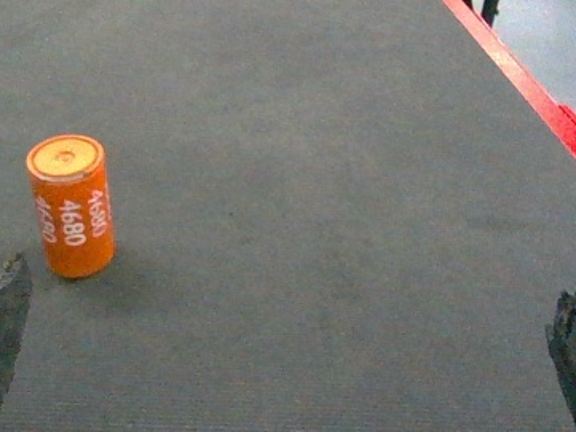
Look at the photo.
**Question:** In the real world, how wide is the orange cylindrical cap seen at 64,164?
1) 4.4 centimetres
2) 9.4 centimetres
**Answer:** 1

